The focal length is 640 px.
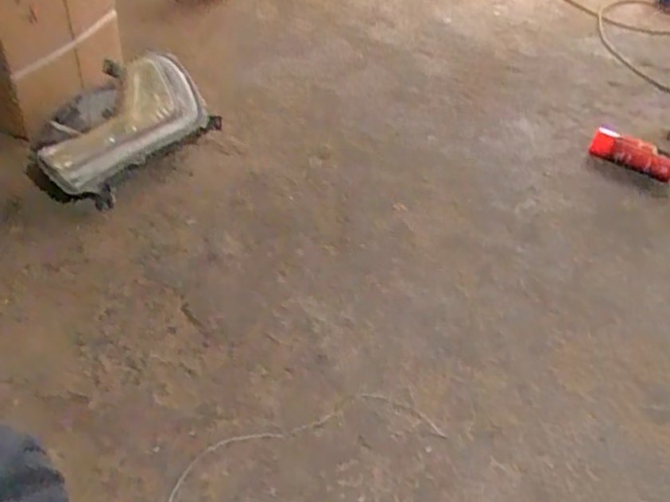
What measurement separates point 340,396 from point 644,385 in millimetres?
551

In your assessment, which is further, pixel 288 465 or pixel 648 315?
pixel 648 315

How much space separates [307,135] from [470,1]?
1009 millimetres

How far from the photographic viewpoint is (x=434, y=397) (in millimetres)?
1041

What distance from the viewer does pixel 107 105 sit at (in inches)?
51.82

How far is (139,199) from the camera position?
4.180 ft

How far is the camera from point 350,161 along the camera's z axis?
144.3 cm

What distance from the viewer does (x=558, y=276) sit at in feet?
4.212

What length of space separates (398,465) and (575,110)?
1.167 metres

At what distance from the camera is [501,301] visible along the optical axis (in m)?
1.222

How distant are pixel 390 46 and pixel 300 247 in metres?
0.734

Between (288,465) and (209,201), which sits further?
(209,201)

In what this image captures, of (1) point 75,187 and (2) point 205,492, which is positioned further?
(1) point 75,187

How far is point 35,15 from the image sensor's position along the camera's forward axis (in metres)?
1.195

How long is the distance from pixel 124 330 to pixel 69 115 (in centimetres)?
52.3

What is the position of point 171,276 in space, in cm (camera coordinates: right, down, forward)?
(-29.7, 4.5, 115.8)

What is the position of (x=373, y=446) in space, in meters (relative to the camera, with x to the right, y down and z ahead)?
(0.058, 0.297, 0.965)

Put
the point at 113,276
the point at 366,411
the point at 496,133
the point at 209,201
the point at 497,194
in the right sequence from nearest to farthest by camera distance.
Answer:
the point at 366,411, the point at 113,276, the point at 209,201, the point at 497,194, the point at 496,133

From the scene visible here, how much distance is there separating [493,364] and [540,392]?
0.092 meters

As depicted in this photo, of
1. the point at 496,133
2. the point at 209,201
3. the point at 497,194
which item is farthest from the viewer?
the point at 496,133

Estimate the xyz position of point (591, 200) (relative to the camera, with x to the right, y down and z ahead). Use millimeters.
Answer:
(600, -118, 1489)

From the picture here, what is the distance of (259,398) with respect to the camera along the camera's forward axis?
3.330 ft

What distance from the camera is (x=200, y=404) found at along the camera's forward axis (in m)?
0.989
